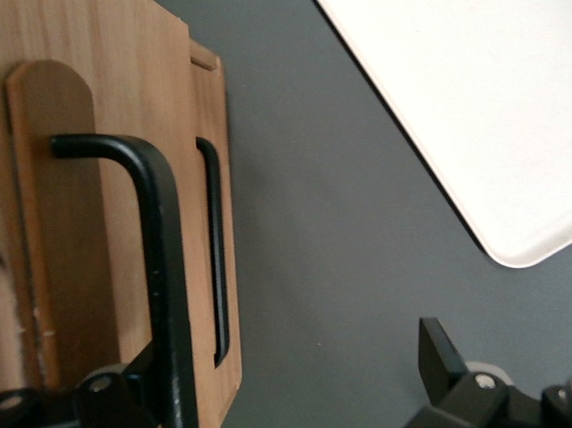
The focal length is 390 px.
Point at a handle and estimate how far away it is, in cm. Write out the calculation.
Position in the image: (212, 165)
Edge pixels: (206, 140), (224, 356)
Apparent span = sqrt((224 - 206)**2 + (356 - 140)**2) = 217 px
Real span ~ 15.3 cm
Distance = focal length * real span / apparent span = 390 * 15.3 / 217 = 27.5 cm
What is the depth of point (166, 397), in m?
0.117
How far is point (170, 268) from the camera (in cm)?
12.0
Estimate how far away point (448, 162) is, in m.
0.371
